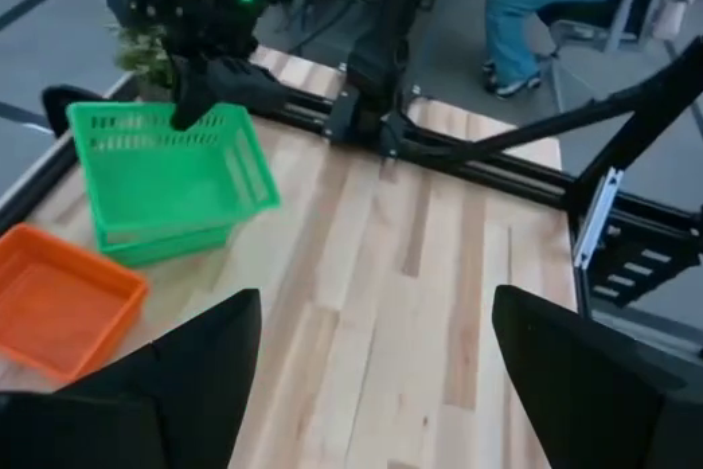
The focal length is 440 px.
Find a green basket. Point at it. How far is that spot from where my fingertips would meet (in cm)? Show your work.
Where the fingertips would meet: at (377, 307), depth ≈ 11.0 cm
Green basket: at (179, 184), depth ≈ 56.4 cm
Ahead = object depth - fingertip depth = 56.4 - 11.0 = 45.4 cm
Right of the fingertips ≈ -21.5 cm
Down from the fingertips ≈ -7.9 cm
Total distance = √(ahead² + right² + down²) = √(45.4² + (-21.5)² + (-7.9)²) = 50.9 cm
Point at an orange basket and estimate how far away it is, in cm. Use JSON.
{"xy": [45, 301], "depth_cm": 47.2}
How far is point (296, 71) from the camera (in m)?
0.820
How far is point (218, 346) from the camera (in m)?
0.077
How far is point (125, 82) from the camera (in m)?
0.678
